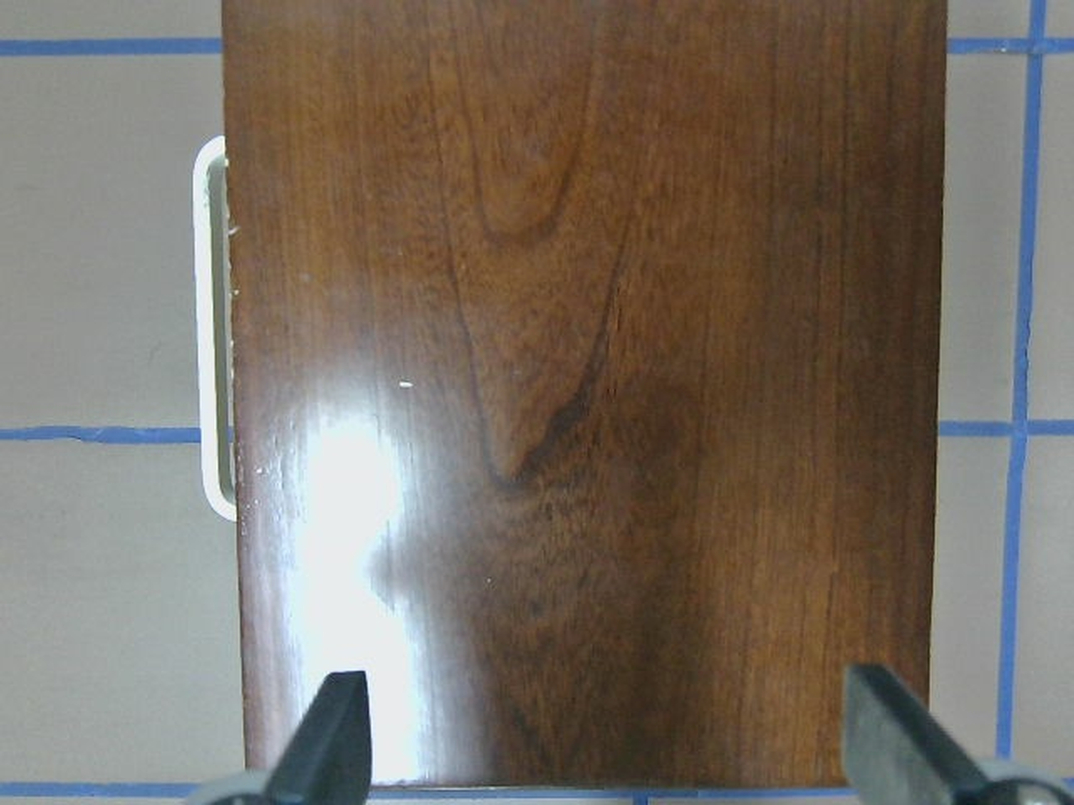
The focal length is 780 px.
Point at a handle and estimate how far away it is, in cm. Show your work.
Pixel: (210, 166)
Endpoints: (208, 142), (218, 512)
Size in pixels = √((218 - 208)² + (512 - 142)²) = 370 px
True size ≈ 17.3 cm
Depth = focal length × true size / size in pixels = 780 × 17.3 / 370 = 36.5 cm
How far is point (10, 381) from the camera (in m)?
0.498
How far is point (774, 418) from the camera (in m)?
0.285
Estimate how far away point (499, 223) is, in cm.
28.0
